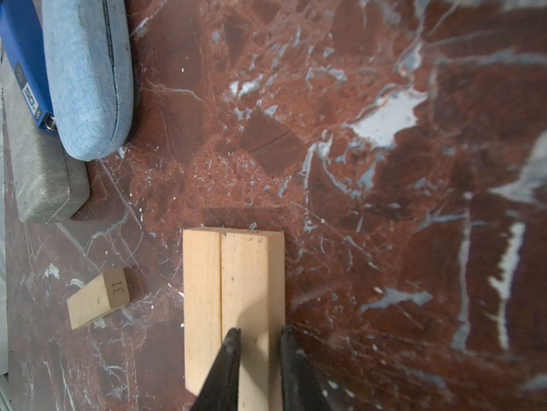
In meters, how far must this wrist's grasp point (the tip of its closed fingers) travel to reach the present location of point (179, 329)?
0.068

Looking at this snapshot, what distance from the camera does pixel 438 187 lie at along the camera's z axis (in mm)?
76

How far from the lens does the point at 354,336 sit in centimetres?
8.8

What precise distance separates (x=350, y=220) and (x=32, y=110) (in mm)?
238

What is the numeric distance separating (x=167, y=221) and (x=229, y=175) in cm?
5.6

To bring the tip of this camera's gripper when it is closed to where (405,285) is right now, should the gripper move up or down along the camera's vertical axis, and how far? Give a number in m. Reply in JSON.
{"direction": "up", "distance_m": 0.026}

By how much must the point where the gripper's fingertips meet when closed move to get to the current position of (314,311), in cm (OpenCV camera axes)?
(2.4, -1.1, 0.1)

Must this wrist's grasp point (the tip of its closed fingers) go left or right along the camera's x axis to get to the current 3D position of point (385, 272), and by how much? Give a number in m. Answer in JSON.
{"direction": "right", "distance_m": 0.047}

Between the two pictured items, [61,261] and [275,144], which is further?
[61,261]

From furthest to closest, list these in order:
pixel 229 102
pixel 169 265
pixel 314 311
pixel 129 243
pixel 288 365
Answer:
1. pixel 129 243
2. pixel 169 265
3. pixel 229 102
4. pixel 314 311
5. pixel 288 365

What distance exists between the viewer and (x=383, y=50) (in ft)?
0.270

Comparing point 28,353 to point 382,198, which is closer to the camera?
point 382,198

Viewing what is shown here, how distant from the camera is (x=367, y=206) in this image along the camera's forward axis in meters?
0.085

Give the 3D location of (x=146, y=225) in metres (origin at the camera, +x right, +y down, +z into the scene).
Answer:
(-0.087, 0.013, 0.151)

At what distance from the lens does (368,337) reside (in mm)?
86

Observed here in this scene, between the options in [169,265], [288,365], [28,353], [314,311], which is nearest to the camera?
[288,365]

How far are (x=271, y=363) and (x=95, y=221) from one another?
0.615 ft

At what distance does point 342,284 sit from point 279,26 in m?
0.104

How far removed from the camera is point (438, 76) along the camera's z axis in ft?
0.247

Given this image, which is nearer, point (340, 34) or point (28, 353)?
point (340, 34)

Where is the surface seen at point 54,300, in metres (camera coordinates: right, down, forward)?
(-0.245, 0.100, 0.240)

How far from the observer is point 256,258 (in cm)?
9.1

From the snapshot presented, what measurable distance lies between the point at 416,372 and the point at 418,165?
0.206 ft

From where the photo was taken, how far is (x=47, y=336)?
10.01 inches

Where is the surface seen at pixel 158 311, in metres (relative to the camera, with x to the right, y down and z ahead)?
(-0.076, 0.065, 0.146)

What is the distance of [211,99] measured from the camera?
121mm

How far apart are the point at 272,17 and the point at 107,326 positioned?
23.4 cm
